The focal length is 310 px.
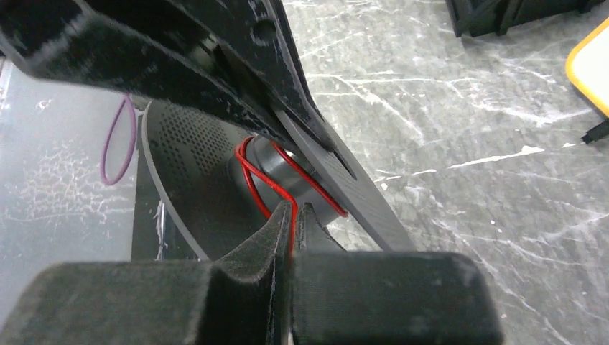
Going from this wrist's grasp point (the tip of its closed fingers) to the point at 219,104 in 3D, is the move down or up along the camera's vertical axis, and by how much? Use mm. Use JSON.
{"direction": "up", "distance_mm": 42}

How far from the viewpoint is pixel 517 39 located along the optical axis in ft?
1.262

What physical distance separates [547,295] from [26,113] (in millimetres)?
917

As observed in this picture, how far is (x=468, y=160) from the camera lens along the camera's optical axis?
361mm

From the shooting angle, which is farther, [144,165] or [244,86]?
[144,165]

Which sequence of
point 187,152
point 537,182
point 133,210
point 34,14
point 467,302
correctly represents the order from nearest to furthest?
1. point 467,302
2. point 34,14
3. point 187,152
4. point 537,182
5. point 133,210

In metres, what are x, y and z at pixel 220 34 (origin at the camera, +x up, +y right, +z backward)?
(0.038, -0.025, -0.087)

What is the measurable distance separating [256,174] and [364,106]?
0.902 feet

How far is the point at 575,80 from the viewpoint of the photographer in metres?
0.328

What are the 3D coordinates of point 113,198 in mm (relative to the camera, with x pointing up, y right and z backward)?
(-45, -319, -500)

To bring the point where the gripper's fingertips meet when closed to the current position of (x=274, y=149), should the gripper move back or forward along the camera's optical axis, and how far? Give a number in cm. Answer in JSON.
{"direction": "forward", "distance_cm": 3.3}

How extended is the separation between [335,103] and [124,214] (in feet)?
1.202

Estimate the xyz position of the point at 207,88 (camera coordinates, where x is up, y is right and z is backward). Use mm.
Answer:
(27, -34, -102)

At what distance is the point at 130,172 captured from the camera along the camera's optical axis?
1.654 ft

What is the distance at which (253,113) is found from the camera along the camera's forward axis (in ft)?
0.390

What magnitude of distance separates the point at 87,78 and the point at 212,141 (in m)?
0.120

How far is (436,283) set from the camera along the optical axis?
0.104 ft

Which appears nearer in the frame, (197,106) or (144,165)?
(197,106)

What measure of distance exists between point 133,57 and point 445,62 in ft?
1.346

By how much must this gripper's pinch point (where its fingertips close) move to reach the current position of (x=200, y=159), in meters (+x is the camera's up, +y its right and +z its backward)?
(0.025, -0.057, -0.029)

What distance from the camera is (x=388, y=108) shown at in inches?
16.07

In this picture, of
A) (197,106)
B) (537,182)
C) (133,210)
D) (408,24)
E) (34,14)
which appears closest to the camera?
(34,14)

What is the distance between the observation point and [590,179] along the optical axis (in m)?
0.320

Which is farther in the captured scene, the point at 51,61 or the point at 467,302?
the point at 51,61

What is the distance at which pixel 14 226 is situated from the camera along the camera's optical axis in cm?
55.3

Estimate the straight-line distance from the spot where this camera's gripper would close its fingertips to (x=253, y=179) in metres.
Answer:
0.049

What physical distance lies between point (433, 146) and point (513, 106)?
103 mm
